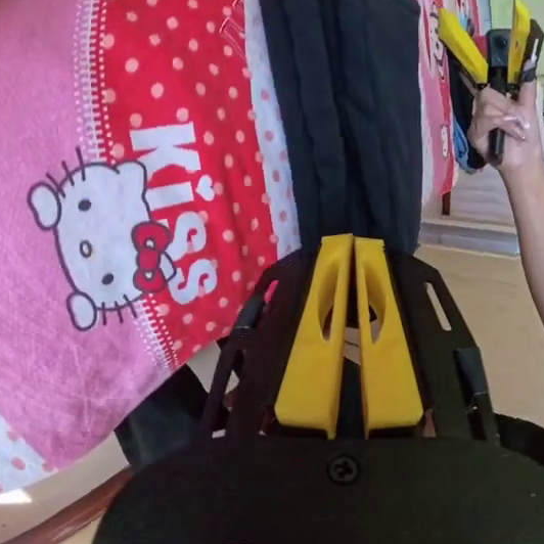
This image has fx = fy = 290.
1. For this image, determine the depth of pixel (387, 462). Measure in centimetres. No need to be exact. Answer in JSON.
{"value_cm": 5}
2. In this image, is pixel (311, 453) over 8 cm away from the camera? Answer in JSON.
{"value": false}
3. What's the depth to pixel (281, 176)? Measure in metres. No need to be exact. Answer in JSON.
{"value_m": 0.19}
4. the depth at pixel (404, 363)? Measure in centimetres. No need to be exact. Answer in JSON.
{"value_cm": 7}
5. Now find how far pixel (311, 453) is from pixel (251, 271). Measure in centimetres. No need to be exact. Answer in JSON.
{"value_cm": 15}
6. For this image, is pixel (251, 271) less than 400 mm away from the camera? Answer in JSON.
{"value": true}
